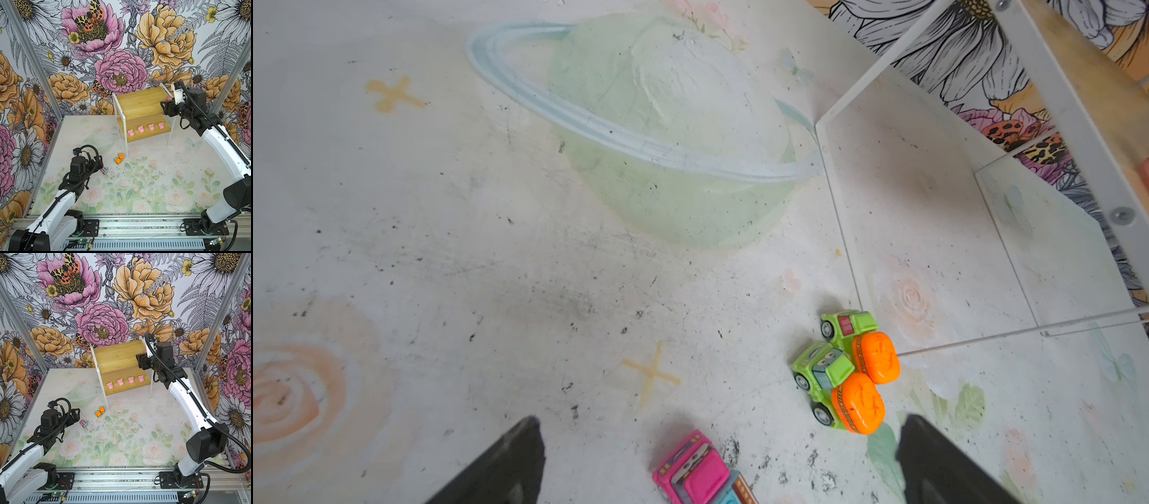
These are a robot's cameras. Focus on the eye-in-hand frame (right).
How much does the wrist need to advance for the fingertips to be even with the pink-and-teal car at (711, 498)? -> 3 cm
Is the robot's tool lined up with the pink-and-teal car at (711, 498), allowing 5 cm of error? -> No
